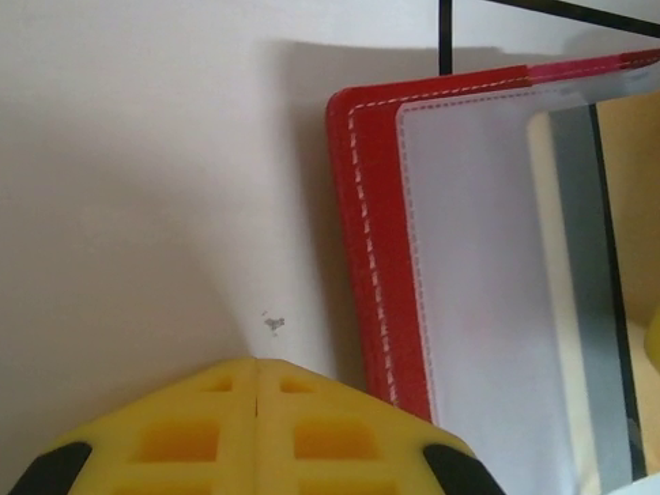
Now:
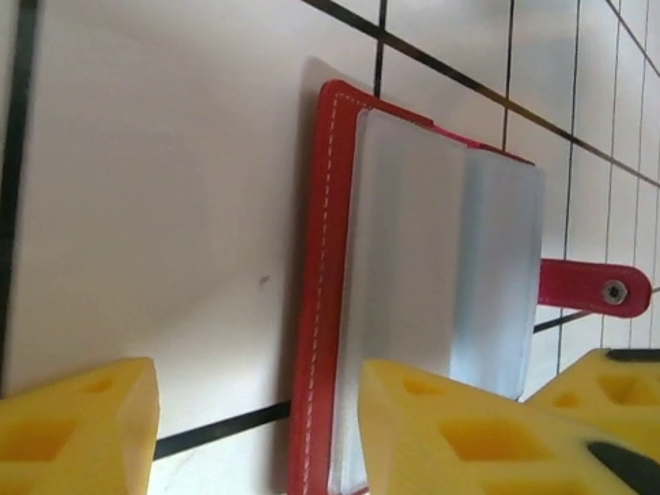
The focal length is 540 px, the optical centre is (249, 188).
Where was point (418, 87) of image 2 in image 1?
[519, 42]
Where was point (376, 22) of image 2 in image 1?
out of view
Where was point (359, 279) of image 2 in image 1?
[419, 316]
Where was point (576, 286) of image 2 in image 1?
out of view
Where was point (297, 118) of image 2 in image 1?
[311, 114]
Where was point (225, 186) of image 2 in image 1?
[203, 215]
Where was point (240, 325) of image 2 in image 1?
hidden
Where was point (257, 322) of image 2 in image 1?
hidden
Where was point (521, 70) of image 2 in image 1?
out of view
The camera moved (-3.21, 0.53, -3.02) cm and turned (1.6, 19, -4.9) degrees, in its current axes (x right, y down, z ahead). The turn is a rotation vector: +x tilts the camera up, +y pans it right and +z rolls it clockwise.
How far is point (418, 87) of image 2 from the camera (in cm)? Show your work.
Match in image 1: (519, 42)
Lens distortion: small
With the camera's turn undone = (519, 42) rotated by (-1.6, -19, 4.9) degrees = (329, 86)
Shift in x = 329 - 418 = -89 px
Pixels from centre = 329 - 249 = 80 px
Depth = (focal length * move right - pixels from centre * move ahead) / shift = (540 * (-3.21) - 80 * (-3.02)) / (-89) = (-1733.4 - (-241.6)) / (-89) = -1491.8 / (-89) = 16.8 cm
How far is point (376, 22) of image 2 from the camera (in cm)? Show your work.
Match in image 1: out of view, so can't triangulate
Estimated depth: about 15.2 cm
